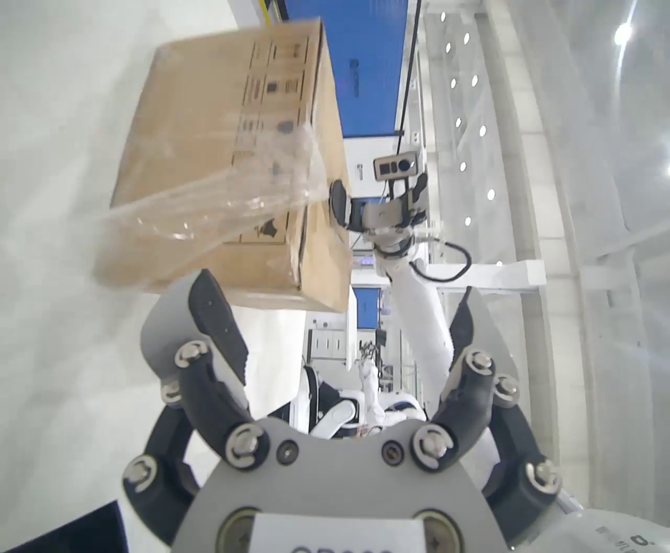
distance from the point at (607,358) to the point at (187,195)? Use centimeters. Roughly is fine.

about 710 cm

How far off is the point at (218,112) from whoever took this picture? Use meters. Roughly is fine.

about 0.19 m

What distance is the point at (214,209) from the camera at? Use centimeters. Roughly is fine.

about 18 cm

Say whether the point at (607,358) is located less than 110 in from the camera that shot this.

no

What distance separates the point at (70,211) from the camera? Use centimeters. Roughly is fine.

about 16 cm

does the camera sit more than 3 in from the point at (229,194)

yes

